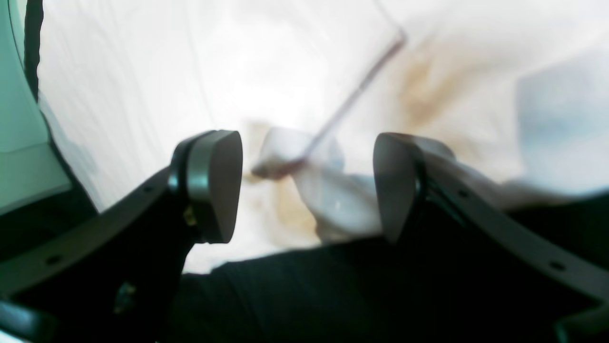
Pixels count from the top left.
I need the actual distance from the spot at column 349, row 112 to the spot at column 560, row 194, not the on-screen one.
About 80 mm apart.

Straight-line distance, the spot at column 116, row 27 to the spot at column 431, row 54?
It comes to 246 mm.

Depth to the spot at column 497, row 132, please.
89 mm, roughly.

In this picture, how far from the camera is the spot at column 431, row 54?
Estimated at 92 mm.

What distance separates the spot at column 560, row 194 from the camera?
About 84 mm from the camera.

